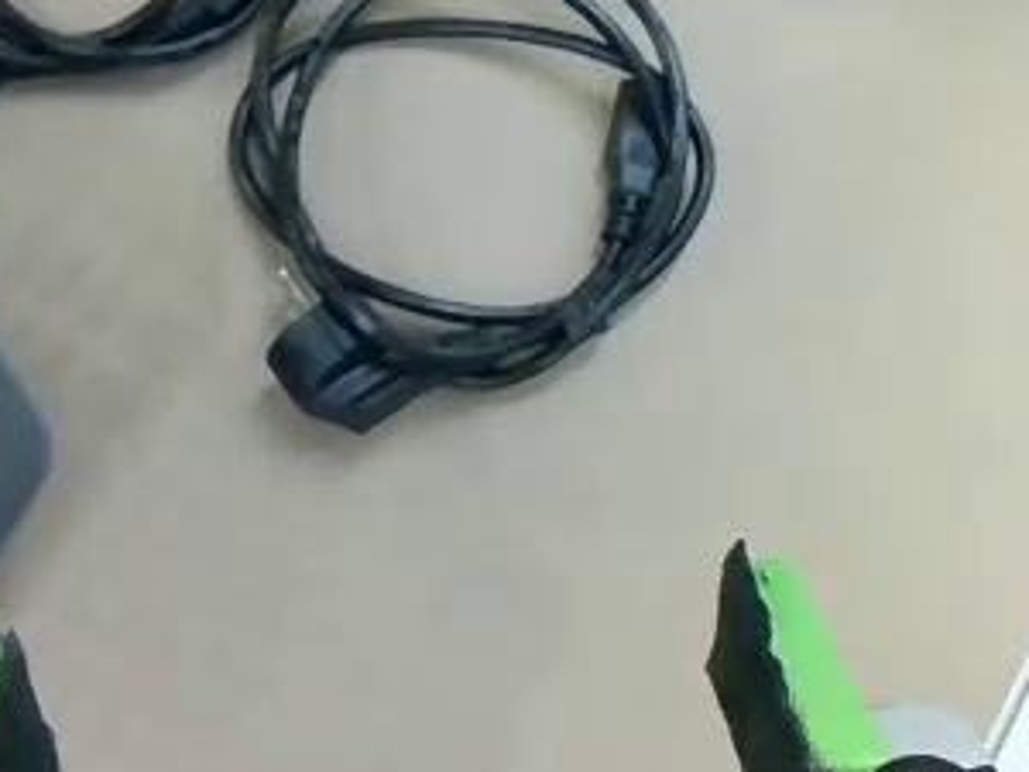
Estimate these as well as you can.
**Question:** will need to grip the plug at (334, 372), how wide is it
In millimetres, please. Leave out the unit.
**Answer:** 29

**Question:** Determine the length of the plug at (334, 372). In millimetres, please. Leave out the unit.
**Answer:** 42

